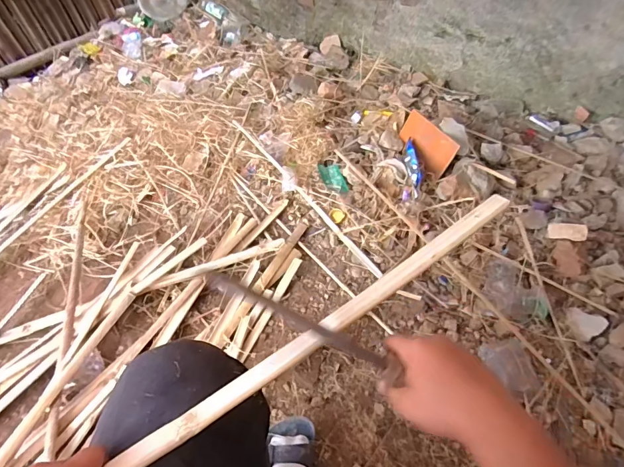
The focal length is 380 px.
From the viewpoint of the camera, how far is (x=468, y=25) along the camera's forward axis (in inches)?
47.85

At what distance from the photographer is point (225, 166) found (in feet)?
3.799

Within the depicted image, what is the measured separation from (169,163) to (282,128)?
36.2cm

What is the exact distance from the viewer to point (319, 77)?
1374 millimetres

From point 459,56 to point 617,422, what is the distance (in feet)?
3.640

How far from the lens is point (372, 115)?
123.7cm

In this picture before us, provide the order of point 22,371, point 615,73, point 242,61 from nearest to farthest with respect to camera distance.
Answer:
1. point 22,371
2. point 615,73
3. point 242,61

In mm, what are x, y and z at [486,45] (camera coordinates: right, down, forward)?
(553, -599, 1221)

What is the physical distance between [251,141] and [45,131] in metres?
0.791

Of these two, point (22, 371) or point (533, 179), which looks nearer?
point (22, 371)

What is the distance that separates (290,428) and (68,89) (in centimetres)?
155.6

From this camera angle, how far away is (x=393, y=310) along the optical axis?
884 mm

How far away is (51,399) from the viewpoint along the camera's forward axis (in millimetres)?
774

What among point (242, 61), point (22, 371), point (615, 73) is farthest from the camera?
point (242, 61)

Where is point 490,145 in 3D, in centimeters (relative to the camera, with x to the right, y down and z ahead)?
(50.6, -24.9, 108.8)

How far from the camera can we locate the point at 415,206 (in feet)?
3.244

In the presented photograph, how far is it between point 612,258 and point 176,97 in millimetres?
1357

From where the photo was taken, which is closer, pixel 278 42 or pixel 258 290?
pixel 258 290

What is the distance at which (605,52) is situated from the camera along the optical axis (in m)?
1.032

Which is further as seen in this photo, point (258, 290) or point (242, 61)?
point (242, 61)

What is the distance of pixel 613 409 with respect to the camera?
736 mm

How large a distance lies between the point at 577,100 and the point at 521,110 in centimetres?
15.0

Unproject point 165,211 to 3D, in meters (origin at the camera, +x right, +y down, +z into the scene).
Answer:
(-0.424, -0.063, 1.113)
